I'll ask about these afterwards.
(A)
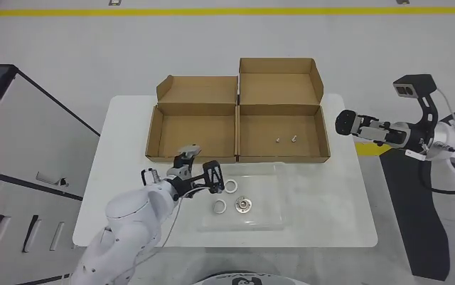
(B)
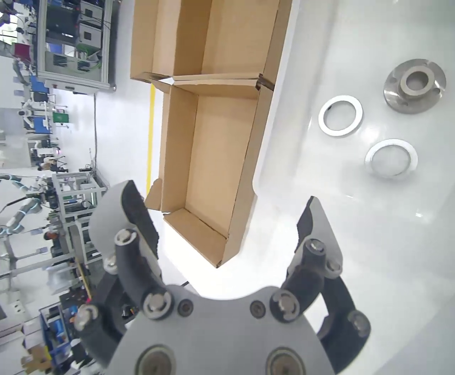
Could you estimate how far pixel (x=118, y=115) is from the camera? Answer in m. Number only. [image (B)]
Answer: 2.55
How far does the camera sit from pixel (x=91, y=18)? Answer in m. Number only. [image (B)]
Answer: 1.96
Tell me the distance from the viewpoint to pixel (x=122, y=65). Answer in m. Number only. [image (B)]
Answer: 2.25
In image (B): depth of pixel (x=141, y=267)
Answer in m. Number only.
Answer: 0.07
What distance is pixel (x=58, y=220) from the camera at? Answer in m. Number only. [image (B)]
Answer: 3.26
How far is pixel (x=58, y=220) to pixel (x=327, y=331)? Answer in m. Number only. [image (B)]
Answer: 4.68
